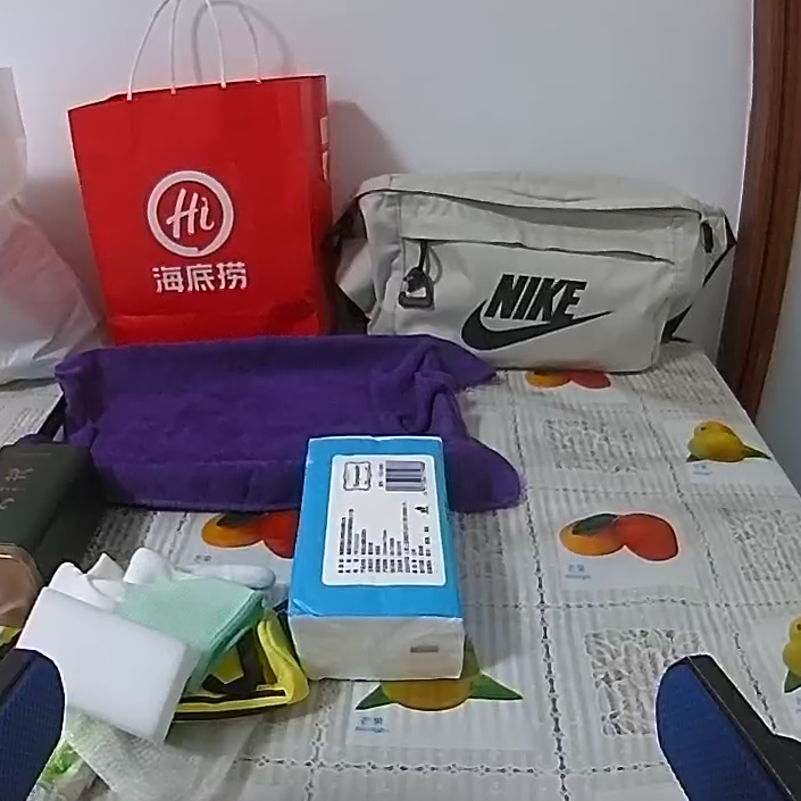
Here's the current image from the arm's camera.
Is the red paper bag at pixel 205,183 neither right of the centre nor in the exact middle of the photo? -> yes
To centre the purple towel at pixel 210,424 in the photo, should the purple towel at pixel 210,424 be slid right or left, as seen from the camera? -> right
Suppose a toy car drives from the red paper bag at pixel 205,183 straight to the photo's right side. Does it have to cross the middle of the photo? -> yes
